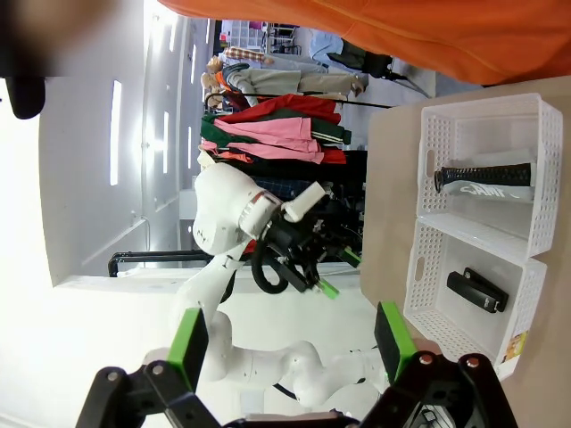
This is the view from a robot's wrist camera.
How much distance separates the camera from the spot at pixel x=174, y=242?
5.468 m.
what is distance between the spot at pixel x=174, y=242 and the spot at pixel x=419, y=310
5.361 m.
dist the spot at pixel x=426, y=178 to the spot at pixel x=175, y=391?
0.592 m.
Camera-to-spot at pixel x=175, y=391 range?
0.083 m.
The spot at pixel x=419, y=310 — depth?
0.628 m.
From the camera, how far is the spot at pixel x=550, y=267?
0.343 m.
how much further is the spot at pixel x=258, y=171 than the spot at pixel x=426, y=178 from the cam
1.356 m.
